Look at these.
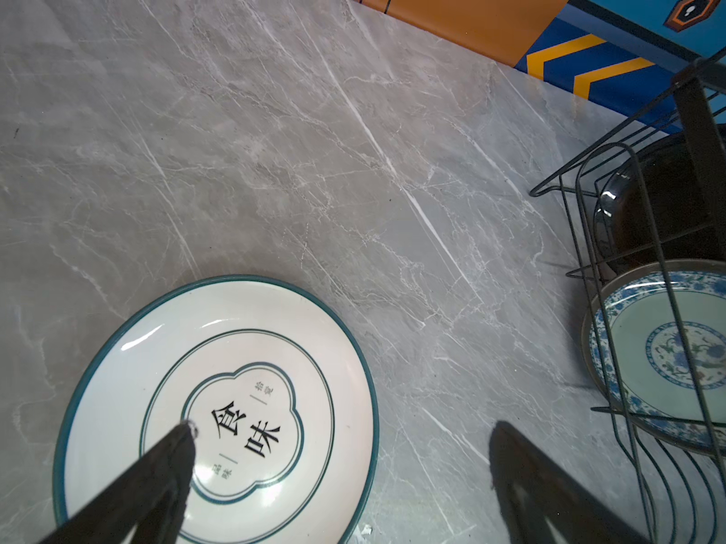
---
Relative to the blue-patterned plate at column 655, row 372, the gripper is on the left.
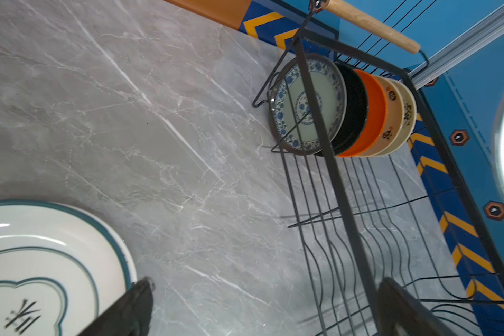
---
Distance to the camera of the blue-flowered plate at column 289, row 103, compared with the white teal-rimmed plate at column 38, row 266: farther.
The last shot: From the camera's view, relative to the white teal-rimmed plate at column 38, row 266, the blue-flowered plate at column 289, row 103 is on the right.
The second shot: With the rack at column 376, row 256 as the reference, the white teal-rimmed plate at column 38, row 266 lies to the left in the picture.
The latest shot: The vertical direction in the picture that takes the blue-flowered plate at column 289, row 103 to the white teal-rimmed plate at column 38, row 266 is down.
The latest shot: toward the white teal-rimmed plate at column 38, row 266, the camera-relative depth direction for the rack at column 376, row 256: closer
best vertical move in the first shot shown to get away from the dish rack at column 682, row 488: up
